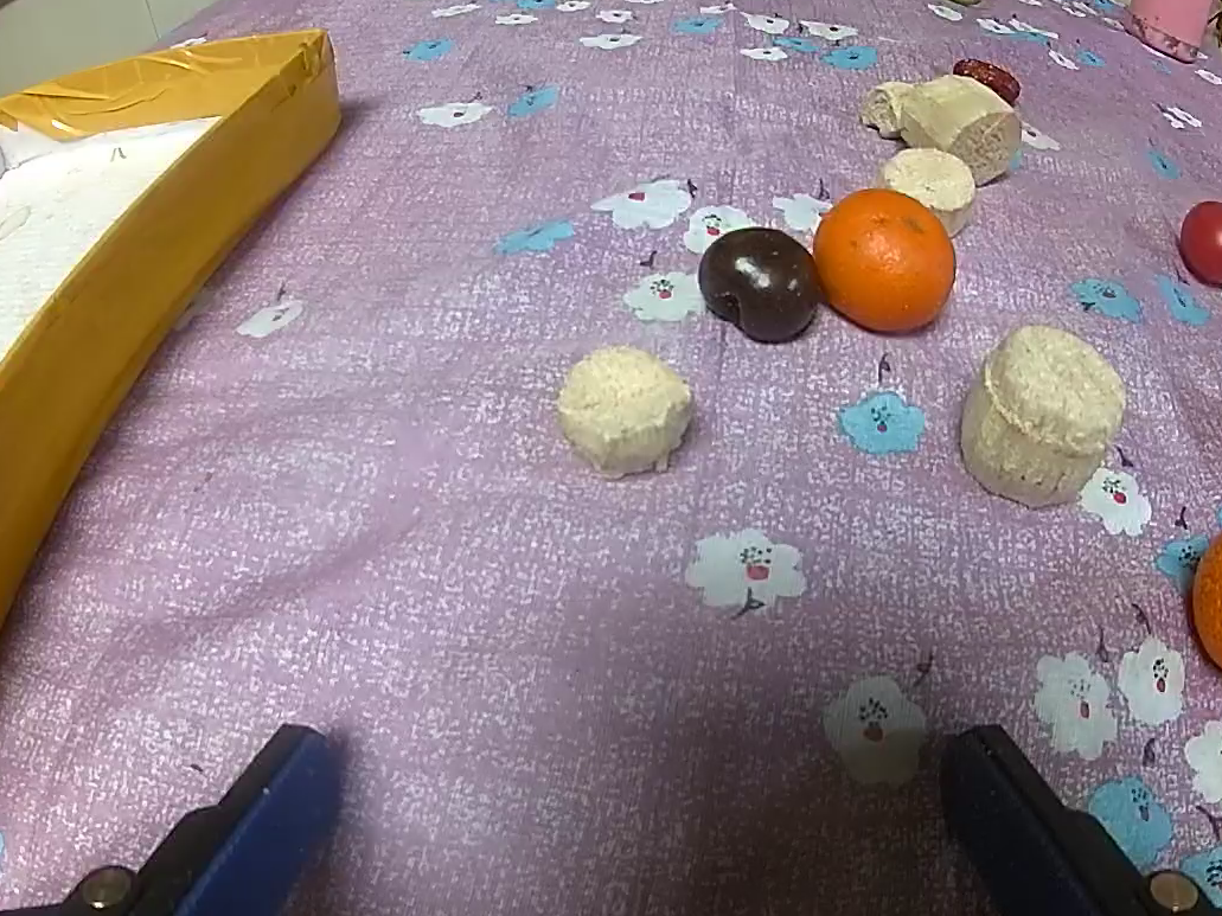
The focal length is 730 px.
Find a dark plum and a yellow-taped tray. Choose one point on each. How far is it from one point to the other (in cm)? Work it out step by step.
Dark plum: at (759, 283), depth ≈ 15.0 cm
Yellow-taped tray: at (56, 367), depth ≈ 12.4 cm
Offset in the image plane ≈ 16.0 cm
Depth offset = 15.0 − 12.4 = 2.6 cm
Straight-line distance = √(offset in the image plane² + depth offset²) = √(16.0² + 2.6²) = 16.2 cm
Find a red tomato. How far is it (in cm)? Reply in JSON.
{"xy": [1214, 242], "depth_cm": 17.5}
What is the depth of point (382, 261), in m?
0.18
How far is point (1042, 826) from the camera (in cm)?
7.6
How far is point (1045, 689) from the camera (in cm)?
11.4
